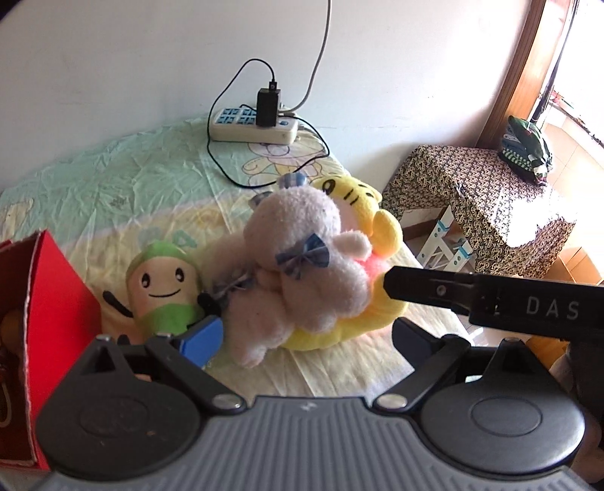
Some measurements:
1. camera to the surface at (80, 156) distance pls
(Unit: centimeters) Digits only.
42.7
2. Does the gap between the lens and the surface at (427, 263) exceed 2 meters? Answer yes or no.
no
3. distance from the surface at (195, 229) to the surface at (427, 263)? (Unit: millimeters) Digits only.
1029
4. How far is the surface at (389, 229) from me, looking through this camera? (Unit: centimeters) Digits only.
25.4
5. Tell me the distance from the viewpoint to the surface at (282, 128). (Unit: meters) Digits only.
0.474
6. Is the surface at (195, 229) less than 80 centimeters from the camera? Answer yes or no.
yes
